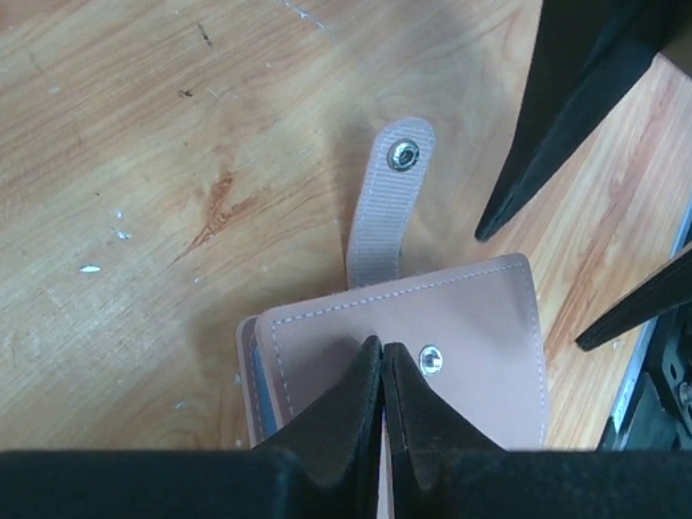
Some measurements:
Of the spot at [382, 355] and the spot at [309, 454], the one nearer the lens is the spot at [309, 454].
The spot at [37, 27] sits 0.13 m from the camera.
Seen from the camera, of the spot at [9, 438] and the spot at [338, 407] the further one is the spot at [9, 438].
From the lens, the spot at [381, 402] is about 0.11 m away.
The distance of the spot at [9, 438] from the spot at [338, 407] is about 0.07 m.
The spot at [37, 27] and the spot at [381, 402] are 0.11 m apart.
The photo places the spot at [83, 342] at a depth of 0.13 m.
